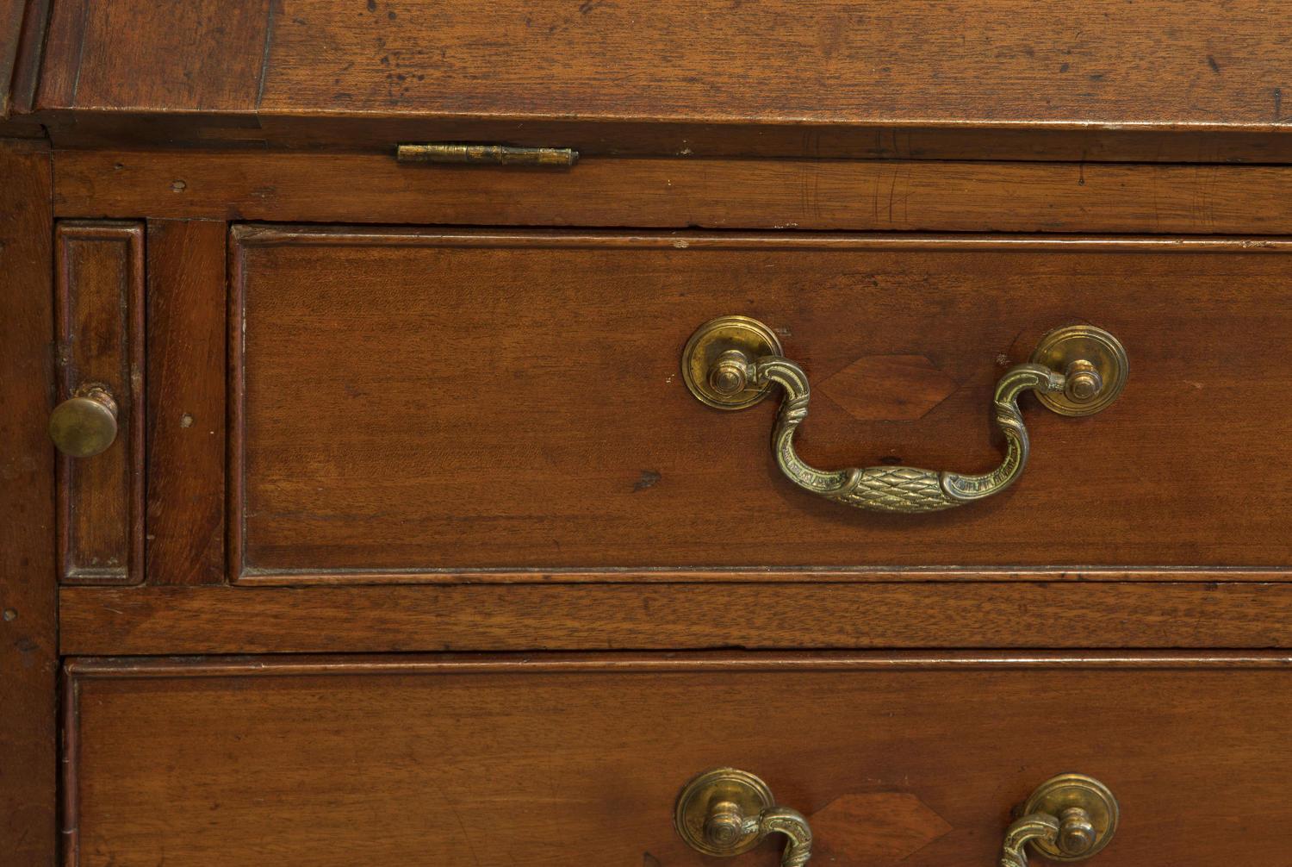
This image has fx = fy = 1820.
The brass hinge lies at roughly 500 millimetres from the camera.
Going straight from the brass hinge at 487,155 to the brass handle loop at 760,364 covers 95 millimetres.
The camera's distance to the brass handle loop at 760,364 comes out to 508 millimetres.
